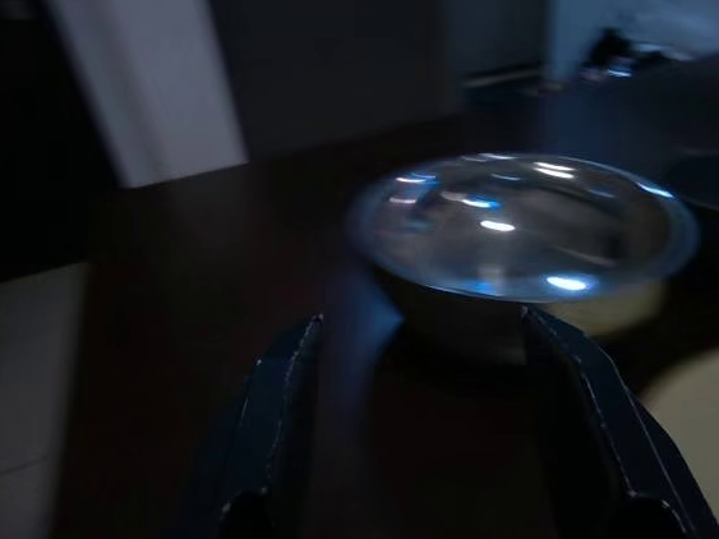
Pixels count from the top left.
Query: Farther one, the spot at x=441, y=178 or the spot at x=266, y=371? Answer in a sentence.
Result: Of the spot at x=441, y=178 and the spot at x=266, y=371, the more distant from the viewpoint is the spot at x=441, y=178.
Query: Distance of the spot at x=67, y=492 from the lens? Answer in a sentence.
Result: From the viewpoint of this photo, the spot at x=67, y=492 is 26.0 cm away.
Query: Length of the straight line joining the spot at x=561, y=171 and the spot at x=273, y=460? Answer in a sentence.
Result: The distance separating the spot at x=561, y=171 and the spot at x=273, y=460 is roughly 28.3 cm.
Query: Which is farther out, the spot at x=561, y=171 or the spot at x=674, y=478? Answer in a sentence.
Result: Between the spot at x=674, y=478 and the spot at x=561, y=171, the one that lies farther from the camera is the spot at x=561, y=171.
Query: For this photo, is the spot at x=476, y=201 or the spot at x=273, y=460 closer to the camera? Answer in a sentence.
Result: Out of the spot at x=476, y=201 and the spot at x=273, y=460, closest to the camera is the spot at x=273, y=460.
Query: Measure how far the spot at x=266, y=371 and the spot at x=441, y=178 are from each other. Answer in a sentence.
Result: The actual distance between the spot at x=266, y=371 and the spot at x=441, y=178 is close to 25.9 cm.
Query: How far do you reckon the spot at x=476, y=201 is from the spot at x=674, y=478? Answer in a sentence.
Result: A string stretched from the spot at x=476, y=201 to the spot at x=674, y=478 would measure 26.2 cm.
